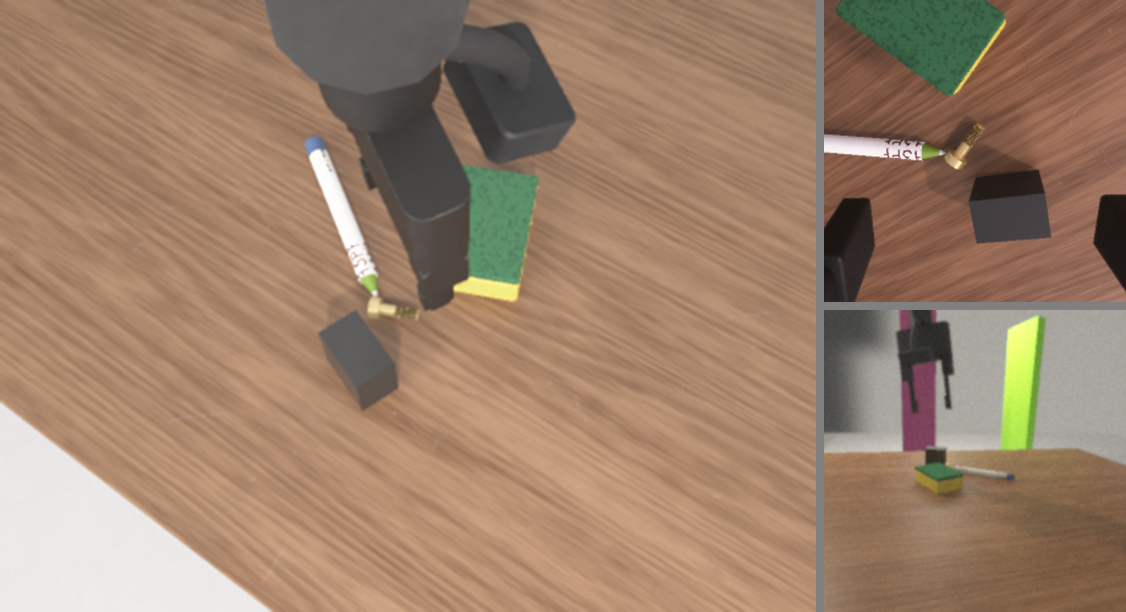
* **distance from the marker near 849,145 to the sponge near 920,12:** 4.2 inches
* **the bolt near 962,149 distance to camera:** 8.6 inches
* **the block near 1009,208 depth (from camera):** 7.6 inches
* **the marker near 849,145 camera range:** 8.9 inches
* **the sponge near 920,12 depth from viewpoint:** 7.1 inches
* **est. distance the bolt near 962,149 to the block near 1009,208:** 2.1 inches
